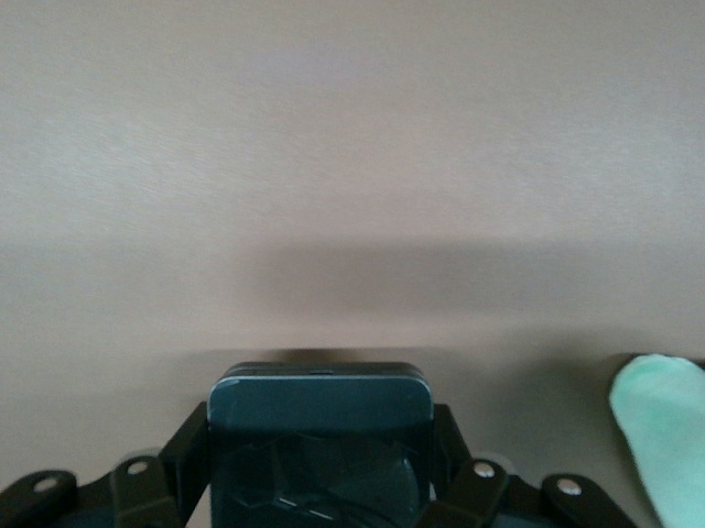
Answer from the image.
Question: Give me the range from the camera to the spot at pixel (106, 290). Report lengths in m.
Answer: 0.17 metres

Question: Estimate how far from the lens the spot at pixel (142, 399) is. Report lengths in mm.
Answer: 180 millimetres

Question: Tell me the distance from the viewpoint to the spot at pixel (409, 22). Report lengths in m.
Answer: 0.17 metres

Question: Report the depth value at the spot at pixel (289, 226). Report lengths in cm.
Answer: 18 centimetres

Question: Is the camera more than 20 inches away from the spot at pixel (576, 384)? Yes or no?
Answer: no

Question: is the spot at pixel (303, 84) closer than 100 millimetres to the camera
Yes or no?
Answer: no

